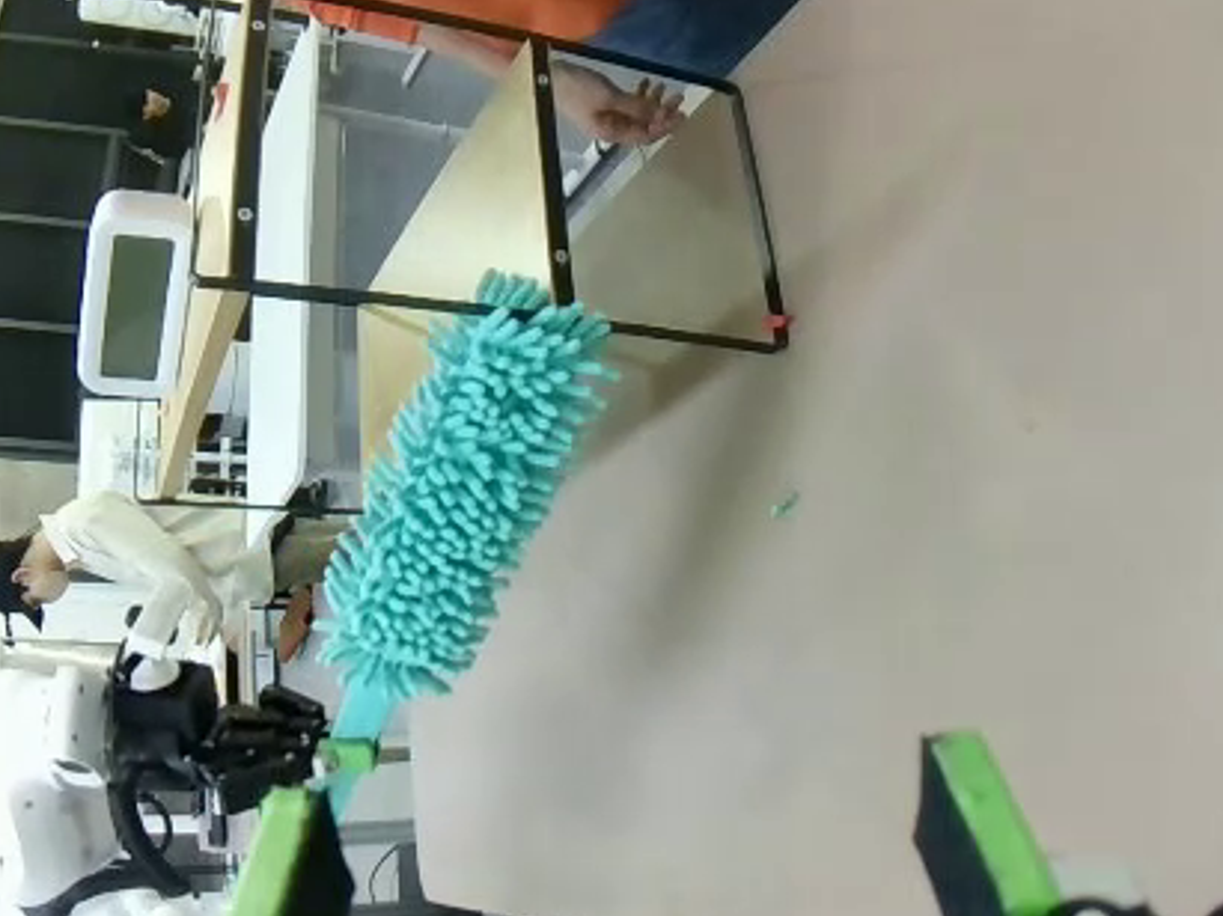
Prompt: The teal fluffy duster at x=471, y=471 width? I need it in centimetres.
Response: Probably around 10.0 centimetres.

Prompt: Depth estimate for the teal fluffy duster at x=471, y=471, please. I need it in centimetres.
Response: 60.1 centimetres from the camera.

